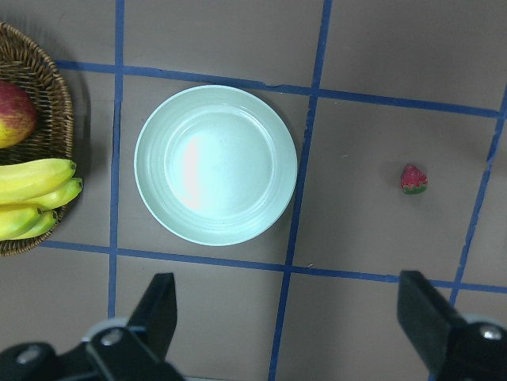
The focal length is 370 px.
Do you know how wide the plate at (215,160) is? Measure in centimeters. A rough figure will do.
20
